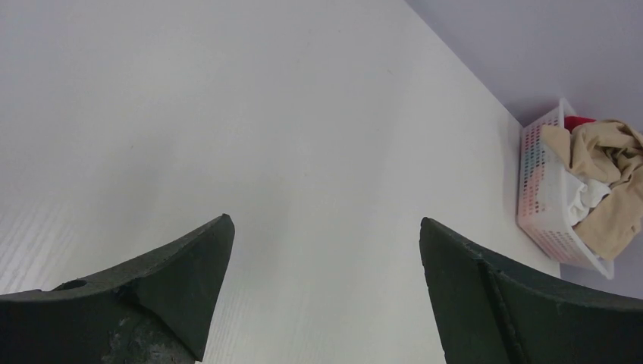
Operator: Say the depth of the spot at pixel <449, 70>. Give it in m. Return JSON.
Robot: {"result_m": 0.646}
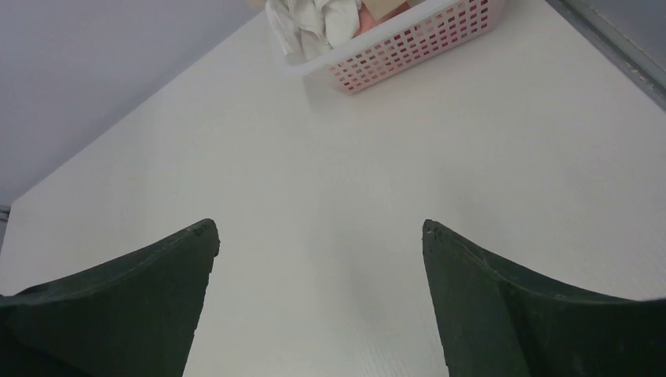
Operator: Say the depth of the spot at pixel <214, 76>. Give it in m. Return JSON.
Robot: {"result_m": 0.581}
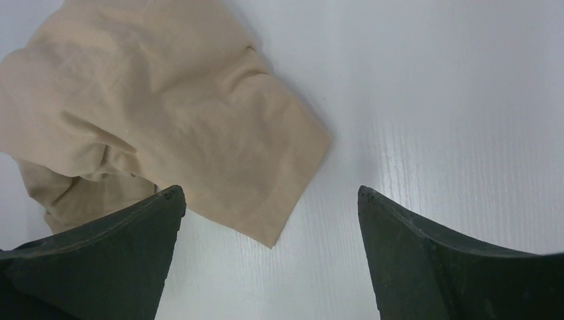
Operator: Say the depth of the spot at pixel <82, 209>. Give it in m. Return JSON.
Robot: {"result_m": 0.281}
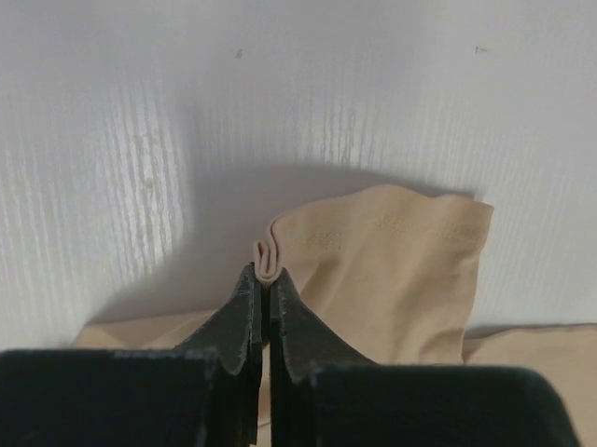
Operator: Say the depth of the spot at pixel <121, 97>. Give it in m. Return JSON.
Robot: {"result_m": 0.156}
